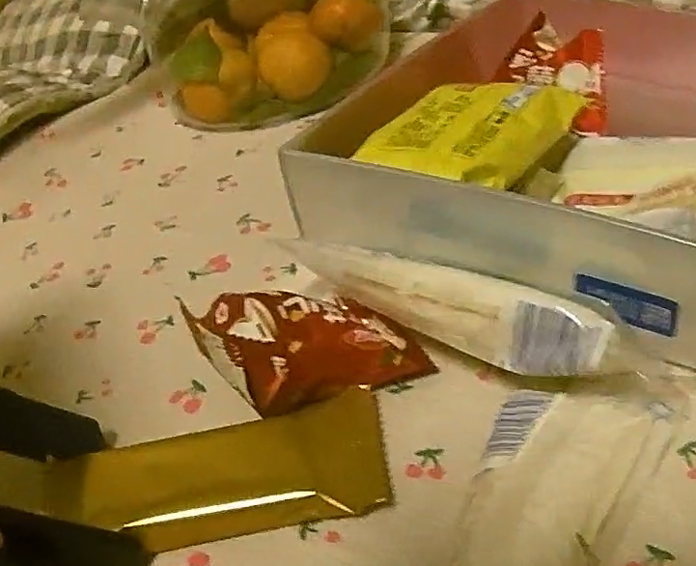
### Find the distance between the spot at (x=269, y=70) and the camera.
36.3 cm.

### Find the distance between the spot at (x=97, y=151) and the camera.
39.7 cm.

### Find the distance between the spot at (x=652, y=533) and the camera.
15.6 cm.

